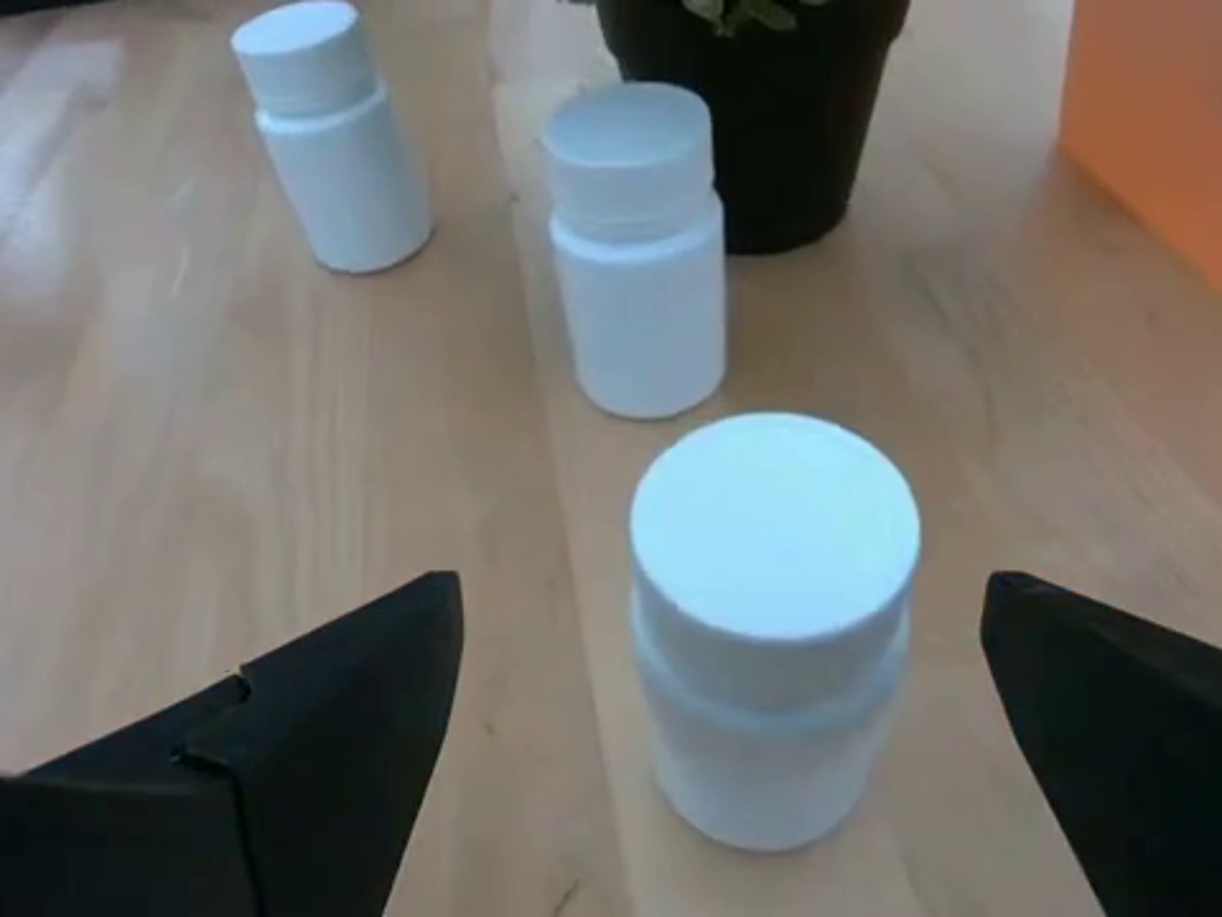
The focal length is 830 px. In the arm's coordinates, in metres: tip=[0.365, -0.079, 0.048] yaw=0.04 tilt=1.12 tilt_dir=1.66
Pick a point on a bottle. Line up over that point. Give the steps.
Bottle: pixel (327, 126)
Spot straight below the gripper: (722, 604)
Error right in the picture ≈ -0.099 m
Error up in the picture ≈ 0.167 m
Picture right, in the arm's axes = (cos(yaw), sin(yaw)) = (cos(0.04), sin(0.04)) = (0.999, 0.040)
Picture up, in the arm's axes = (-sin(yaw), cos(yaw)) = (-0.040, 0.999)
Move = error right × picture right + error up × picture up = -0.099 × (0.999, 0.040) + 0.167 × (-0.040, 0.999) = (-0.106, 0.163) m
Target = tip + move = (0.365, -0.079) + (-0.106, 0.163) = (0.259, 0.084) m
Length of the move = √((-0.106)² + 0.163²) = 0.194 m
Lined up before moving (within 0.02 m)? 0.194 ≥ 0.02, so no
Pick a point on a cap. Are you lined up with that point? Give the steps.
Cap: pixel (627, 131)
Spot straight below the gripper: (722, 604)
Error right in the picture ≈ -0.012 m
Error up in the picture ≈ 0.105 m
Picture right, in the arm's axes = (cos(yaw), sin(yaw)) = (cos(0.04), sin(0.04)) = (0.999, 0.040)
Picture up, in the arm's axes = (-sin(yaw), cos(yaw)) = (-0.040, 0.999)
Move = error right × picture right + error up × picture up = -0.012 × (0.999, 0.040) + 0.105 × (-0.040, 0.999) = (-0.016, 0.104) m
Target = tip + move = (0.365, -0.079) + (-0.016, 0.104) = (0.349, 0.025) m
Length of the move = √((-0.016)² + 0.104²) = 0.105 m
Lined up (within 0.02 m)? 0.105 ≥ 0.02, so no
